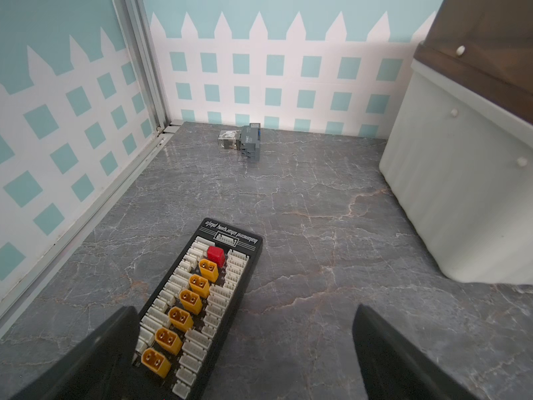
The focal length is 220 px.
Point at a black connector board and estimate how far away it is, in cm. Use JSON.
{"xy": [240, 243], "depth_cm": 21.7}
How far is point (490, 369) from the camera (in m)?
0.159
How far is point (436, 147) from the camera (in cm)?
20.4
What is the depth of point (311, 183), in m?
0.304
